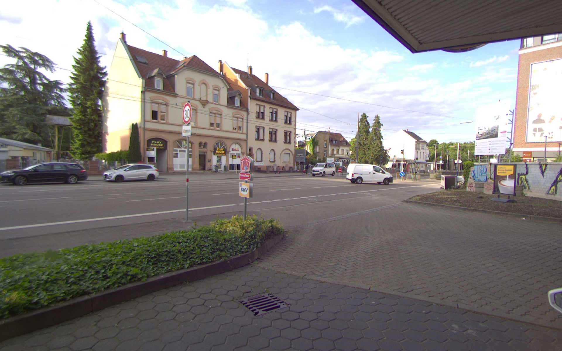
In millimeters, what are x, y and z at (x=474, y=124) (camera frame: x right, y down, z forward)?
(12751, -3396, 19166)

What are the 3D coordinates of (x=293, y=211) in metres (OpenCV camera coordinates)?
(0.39, 1.19, 10.67)

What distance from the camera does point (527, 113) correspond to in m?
32.1

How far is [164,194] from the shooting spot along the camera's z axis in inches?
556

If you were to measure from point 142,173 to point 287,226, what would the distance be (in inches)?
841

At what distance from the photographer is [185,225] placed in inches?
296

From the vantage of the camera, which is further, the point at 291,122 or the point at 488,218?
the point at 291,122

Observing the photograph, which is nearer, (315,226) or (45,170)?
(315,226)

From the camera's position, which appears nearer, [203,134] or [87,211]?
[87,211]

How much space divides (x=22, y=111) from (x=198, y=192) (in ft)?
210

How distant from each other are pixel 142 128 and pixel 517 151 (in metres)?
42.7

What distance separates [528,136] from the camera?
3213 centimetres

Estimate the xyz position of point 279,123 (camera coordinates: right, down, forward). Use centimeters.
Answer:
(-60, -916, 5048)

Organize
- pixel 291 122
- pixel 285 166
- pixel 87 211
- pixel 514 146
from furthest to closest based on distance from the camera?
1. pixel 291 122
2. pixel 285 166
3. pixel 514 146
4. pixel 87 211

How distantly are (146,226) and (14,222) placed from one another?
3.73 m

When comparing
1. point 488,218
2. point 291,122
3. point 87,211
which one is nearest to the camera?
point 488,218

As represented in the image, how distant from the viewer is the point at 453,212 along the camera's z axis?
9881mm

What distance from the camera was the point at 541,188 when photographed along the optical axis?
14.9m

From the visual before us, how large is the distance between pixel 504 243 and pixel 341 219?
13.8ft

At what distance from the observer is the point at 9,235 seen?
21.9 ft

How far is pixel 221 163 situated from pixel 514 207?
36117mm

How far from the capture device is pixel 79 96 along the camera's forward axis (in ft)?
126

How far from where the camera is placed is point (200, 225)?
7.73 metres
